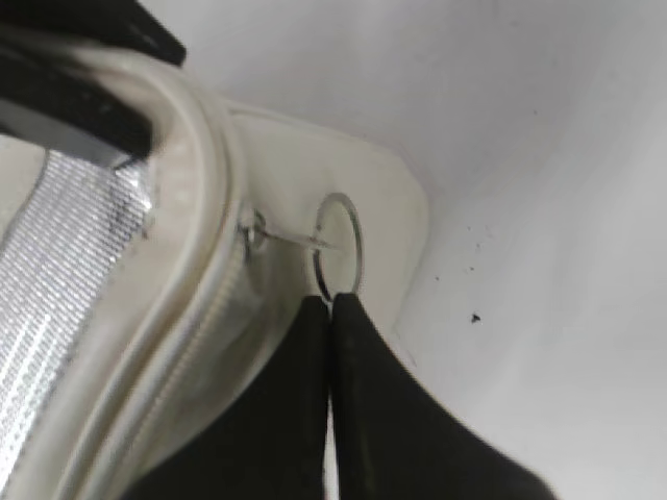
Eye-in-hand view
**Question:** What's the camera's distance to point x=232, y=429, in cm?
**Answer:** 7.0

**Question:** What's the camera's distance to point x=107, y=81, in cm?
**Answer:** 9.3

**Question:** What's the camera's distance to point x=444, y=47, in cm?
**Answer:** 20.8

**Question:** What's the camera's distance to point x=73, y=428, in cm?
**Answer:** 9.8

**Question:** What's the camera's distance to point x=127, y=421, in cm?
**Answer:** 9.7

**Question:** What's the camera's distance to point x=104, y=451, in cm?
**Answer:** 9.8

